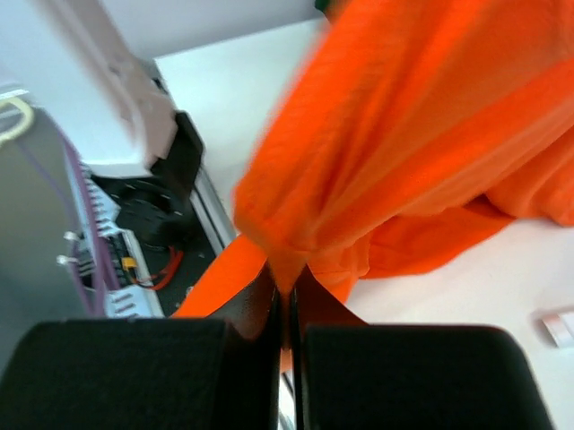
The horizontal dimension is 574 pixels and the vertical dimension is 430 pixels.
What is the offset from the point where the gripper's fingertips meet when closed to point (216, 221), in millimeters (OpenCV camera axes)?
(-84, -12, 253)

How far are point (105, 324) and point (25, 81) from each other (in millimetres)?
229

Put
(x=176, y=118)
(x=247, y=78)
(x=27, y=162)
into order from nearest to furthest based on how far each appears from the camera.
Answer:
(x=176, y=118), (x=27, y=162), (x=247, y=78)

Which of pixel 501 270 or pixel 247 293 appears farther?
pixel 501 270

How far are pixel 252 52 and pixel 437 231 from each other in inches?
15.60

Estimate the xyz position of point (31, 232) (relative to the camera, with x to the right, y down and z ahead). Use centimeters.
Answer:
(-28.6, 1.6, 38.3)

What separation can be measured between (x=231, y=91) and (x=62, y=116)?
0.321 meters

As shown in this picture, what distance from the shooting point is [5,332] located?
33.1cm

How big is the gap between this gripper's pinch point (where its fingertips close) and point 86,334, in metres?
0.117

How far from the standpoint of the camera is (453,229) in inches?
15.79

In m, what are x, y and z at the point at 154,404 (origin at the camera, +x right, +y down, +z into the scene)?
(-0.012, 0.016, 0.030)

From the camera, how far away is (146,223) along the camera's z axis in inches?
11.90

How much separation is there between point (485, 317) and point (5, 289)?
1.618ft

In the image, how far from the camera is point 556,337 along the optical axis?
33.8 cm

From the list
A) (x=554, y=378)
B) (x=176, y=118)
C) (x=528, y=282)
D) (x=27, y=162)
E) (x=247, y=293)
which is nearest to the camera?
(x=247, y=293)

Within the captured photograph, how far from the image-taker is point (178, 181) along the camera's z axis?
0.910 ft

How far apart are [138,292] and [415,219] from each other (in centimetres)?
31.2

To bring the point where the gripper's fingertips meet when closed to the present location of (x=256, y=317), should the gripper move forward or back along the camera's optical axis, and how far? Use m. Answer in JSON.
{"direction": "back", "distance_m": 0.069}

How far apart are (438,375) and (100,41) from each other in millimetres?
232

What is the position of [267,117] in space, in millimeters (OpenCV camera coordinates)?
(-33, -139, 489)

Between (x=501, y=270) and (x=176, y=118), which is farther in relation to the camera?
(x=501, y=270)

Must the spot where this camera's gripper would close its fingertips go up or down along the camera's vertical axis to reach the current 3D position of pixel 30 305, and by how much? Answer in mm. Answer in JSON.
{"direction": "down", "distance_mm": 71}

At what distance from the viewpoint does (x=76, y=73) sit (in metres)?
0.191

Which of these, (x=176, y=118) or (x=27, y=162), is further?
(x=27, y=162)

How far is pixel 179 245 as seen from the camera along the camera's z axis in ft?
1.242

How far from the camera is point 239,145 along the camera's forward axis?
0.461 metres

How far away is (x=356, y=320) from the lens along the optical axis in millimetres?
80
